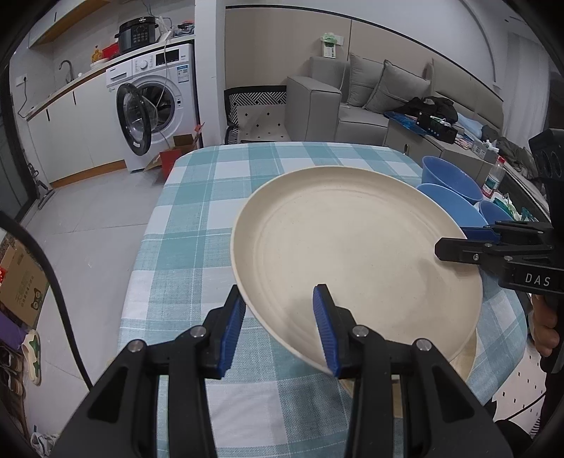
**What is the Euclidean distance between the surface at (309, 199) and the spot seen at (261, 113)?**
1774 millimeters

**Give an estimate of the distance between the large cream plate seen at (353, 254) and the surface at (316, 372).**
130 millimeters

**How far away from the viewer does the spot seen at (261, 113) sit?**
1635 millimeters

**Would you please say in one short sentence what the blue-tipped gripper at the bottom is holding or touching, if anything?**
It appears to be gripping the rim of a large, cream-coloured dish.

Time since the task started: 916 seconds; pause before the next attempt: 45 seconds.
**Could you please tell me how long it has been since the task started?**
916 seconds

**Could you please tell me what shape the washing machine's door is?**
Round

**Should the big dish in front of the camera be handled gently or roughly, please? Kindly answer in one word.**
Gently

